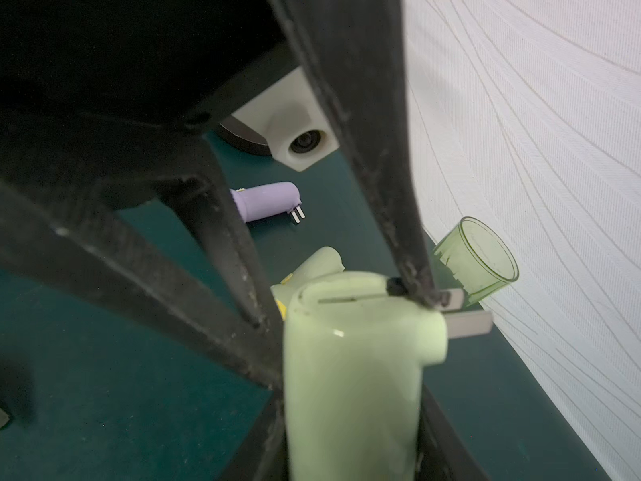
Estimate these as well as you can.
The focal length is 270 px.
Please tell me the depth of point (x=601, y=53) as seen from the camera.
31.7 centimeters

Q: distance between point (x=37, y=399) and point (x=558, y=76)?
62.6 centimeters

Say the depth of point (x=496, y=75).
40.7 centimeters

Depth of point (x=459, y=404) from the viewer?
33.8 centimeters

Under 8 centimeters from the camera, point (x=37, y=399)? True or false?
false

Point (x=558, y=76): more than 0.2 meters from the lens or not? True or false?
true

